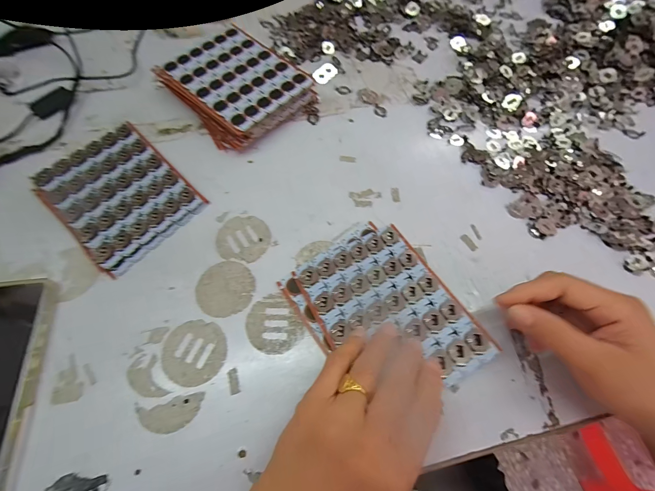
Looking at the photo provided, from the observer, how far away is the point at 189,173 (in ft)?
1.150

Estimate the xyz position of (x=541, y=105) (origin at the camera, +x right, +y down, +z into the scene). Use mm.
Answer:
(281, -184, 409)

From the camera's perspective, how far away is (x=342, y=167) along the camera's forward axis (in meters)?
0.360

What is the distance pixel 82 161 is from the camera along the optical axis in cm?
34.0

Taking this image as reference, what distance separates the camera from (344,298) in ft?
0.916

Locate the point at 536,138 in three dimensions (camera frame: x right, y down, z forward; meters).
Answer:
(0.256, -0.131, 0.381)

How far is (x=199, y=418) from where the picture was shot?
0.250m

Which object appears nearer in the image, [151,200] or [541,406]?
[541,406]

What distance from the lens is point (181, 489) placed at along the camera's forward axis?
0.230 meters

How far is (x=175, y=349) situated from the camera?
0.886 ft

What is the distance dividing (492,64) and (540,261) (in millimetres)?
287

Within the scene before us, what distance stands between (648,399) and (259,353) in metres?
0.270

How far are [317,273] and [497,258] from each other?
0.183m

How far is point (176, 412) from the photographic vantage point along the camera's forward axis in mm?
249

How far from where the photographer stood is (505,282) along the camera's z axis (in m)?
0.304

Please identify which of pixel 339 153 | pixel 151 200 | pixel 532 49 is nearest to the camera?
pixel 151 200

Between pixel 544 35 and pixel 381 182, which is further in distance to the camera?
pixel 544 35

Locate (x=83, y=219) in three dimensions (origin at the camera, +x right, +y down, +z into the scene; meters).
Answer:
(-0.244, -0.026, 0.312)

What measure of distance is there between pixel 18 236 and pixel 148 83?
9.61 inches

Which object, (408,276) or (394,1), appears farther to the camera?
(394,1)

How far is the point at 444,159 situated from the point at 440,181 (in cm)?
3.4

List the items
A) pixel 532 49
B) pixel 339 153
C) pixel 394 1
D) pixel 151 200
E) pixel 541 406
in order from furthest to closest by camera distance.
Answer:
pixel 394 1 > pixel 532 49 > pixel 339 153 > pixel 151 200 > pixel 541 406

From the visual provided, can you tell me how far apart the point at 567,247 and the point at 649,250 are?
3.18 inches
